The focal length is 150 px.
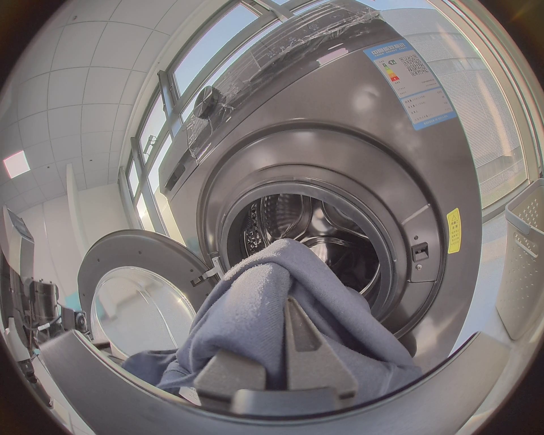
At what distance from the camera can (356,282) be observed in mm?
319

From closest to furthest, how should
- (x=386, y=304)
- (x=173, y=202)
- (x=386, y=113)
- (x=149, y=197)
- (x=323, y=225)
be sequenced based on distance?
1. (x=386, y=113)
2. (x=386, y=304)
3. (x=173, y=202)
4. (x=323, y=225)
5. (x=149, y=197)

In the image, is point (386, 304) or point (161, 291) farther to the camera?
point (161, 291)

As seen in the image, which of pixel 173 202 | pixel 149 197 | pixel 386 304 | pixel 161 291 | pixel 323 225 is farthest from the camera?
pixel 149 197

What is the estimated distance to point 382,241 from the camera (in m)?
0.153

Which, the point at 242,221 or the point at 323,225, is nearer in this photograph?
the point at 242,221

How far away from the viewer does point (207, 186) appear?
0.886 ft

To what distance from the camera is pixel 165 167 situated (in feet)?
1.067

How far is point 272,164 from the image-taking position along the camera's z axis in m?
0.200

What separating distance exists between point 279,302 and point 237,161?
0.690 ft

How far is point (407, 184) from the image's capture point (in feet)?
0.412

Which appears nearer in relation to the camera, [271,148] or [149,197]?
[271,148]

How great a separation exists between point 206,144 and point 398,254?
0.338 metres

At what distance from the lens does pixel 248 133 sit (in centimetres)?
19.4

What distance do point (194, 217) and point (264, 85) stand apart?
30.1cm

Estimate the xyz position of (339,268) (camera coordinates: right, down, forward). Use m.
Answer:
(0.184, 0.143, 0.380)

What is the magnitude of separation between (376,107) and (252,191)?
196 millimetres

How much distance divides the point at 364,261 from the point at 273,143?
346mm

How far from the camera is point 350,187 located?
0.528 ft

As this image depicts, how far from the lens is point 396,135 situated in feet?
0.373

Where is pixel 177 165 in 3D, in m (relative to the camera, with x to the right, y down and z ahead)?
(-0.218, -0.117, 0.288)

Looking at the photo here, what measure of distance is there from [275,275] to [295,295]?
0.021m

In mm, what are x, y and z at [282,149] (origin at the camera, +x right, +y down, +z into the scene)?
(11, -90, 185)
